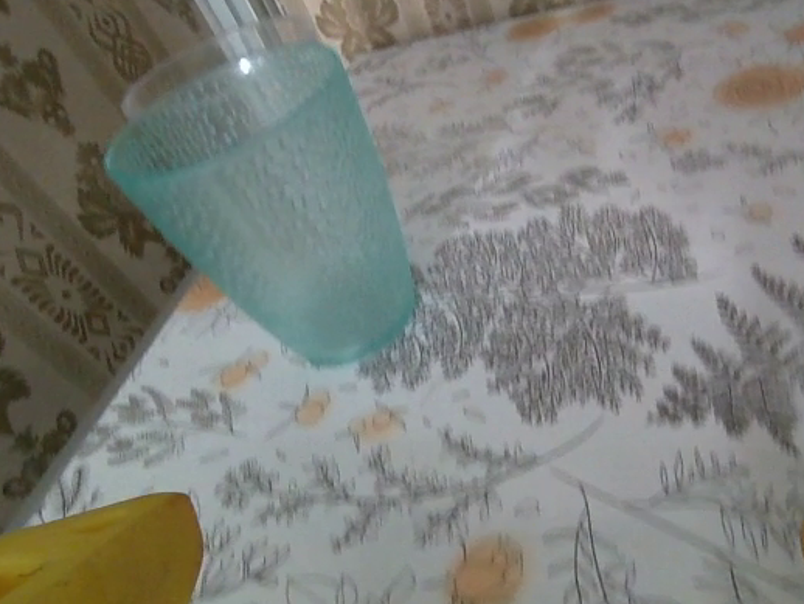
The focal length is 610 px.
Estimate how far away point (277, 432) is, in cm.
22.0
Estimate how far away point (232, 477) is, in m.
0.21
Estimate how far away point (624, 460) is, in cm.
17.5
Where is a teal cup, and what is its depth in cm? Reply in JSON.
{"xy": [266, 204], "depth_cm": 17.1}
